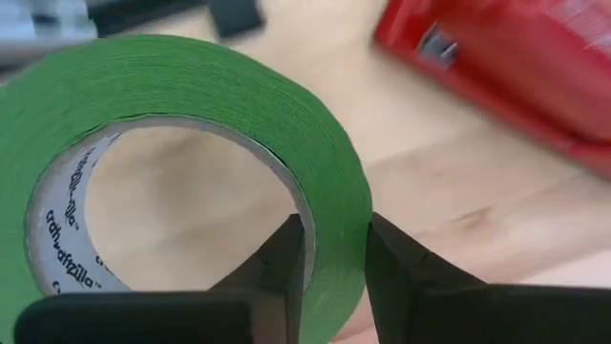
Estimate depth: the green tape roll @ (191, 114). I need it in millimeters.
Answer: Roughly 84 millimeters from the viewpoint.
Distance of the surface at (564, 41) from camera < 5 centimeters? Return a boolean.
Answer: False
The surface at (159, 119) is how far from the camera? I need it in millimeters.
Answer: Roughly 84 millimeters from the viewpoint.
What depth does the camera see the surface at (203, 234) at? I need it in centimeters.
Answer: It's 16.7 centimeters away.
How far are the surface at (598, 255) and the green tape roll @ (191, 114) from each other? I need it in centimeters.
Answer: The distance is about 24.2 centimeters.
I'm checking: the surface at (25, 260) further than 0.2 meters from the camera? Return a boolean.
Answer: False
